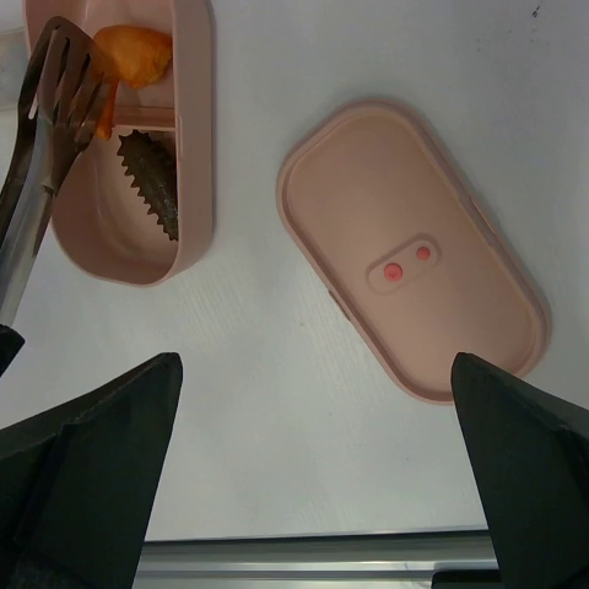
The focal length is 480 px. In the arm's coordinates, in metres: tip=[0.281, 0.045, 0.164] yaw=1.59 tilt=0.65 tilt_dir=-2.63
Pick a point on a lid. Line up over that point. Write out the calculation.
Lid: pixel (414, 246)
Spot straight below the gripper: (405, 259)
Gap right in the image ~ 0.005 m
Gap up in the image ~ 0.009 m
Image right, in the arm's axes = (cos(yaw), sin(yaw)) = (cos(1.59), sin(1.59)) = (-0.019, 1.000)
Image up, in the arm's axes = (-sin(yaw), cos(yaw)) = (-1.000, -0.019)
Move = gap right * image right + gap up * image up = 0.005 * (-0.019, 1.000) + 0.009 * (-1.000, -0.019) = (-0.009, 0.005) m
New position = tip + move = (0.281, 0.045) + (-0.009, 0.005) = (0.272, 0.050) m
Length of the move = sqrt((-0.009)**2 + 0.005**2) = 0.010 m
Lined up before moving (within 0.02 m)? 0.010 < 0.02, so yes
